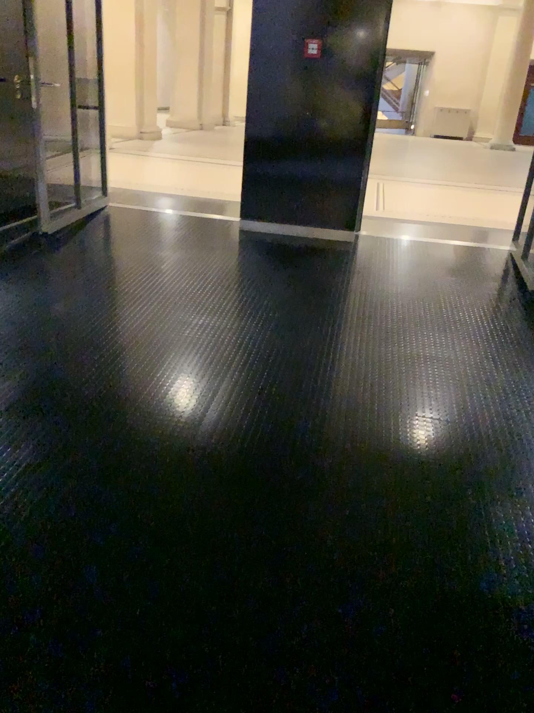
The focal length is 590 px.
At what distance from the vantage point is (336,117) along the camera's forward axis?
15.6 feet

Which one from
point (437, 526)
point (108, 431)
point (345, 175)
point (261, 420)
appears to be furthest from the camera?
point (345, 175)

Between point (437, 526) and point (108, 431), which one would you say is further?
point (108, 431)

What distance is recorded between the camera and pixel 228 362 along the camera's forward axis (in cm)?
305

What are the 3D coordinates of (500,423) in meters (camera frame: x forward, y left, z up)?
(2.68, -1.06, -0.34)

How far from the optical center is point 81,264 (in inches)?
165

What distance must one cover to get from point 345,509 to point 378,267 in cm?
275

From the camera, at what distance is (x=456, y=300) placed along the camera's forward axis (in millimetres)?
4016

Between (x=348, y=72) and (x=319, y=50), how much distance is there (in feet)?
0.92

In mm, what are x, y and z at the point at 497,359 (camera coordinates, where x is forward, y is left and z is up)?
(3250, -1274, -58)

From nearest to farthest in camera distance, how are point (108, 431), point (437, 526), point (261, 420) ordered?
point (437, 526) < point (108, 431) < point (261, 420)

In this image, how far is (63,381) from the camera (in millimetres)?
2750

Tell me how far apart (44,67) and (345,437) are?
3369 mm

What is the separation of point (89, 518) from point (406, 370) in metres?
1.78

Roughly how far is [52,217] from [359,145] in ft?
8.22

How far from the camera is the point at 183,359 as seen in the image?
3.04 meters

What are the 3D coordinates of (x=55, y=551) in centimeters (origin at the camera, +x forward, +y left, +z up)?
(185, 66, -63)

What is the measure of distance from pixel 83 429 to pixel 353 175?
332cm

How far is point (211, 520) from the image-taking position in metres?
2.02

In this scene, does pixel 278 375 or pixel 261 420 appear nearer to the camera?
pixel 261 420

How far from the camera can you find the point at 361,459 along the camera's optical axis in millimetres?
2398

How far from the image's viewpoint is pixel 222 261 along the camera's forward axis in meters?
4.41
